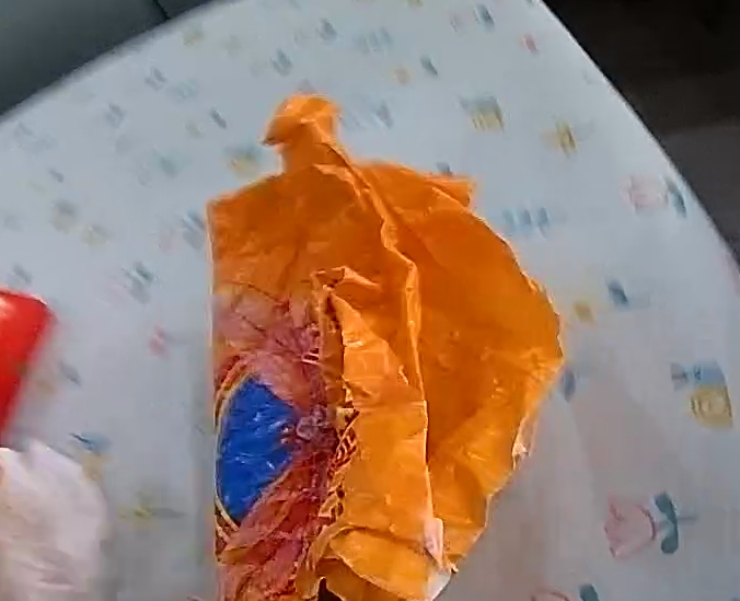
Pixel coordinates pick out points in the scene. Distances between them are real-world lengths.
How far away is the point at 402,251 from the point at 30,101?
757 millimetres

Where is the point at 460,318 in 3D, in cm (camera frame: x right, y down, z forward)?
(1.8, 0.3, 13.5)

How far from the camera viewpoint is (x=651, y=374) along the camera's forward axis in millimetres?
176

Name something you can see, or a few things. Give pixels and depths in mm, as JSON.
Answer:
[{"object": "crumpled orange plastic bag", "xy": [373, 355], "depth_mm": 121}]

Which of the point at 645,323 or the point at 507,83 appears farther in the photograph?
the point at 507,83

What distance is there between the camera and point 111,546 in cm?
19.4

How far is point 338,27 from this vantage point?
324 millimetres

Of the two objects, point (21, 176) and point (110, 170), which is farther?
point (21, 176)

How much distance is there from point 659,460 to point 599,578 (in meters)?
0.035

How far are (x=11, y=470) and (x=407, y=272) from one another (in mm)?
152

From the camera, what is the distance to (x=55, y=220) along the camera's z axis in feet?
1.000

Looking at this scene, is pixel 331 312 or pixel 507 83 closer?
pixel 331 312

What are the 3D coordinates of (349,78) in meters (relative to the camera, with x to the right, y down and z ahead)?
(-0.009, -0.100, 0.293)

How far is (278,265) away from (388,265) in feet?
0.118

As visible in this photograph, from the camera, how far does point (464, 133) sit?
0.251 meters

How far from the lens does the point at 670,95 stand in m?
0.853

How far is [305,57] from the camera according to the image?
1.033 feet

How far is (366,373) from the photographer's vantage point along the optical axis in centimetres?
11.8
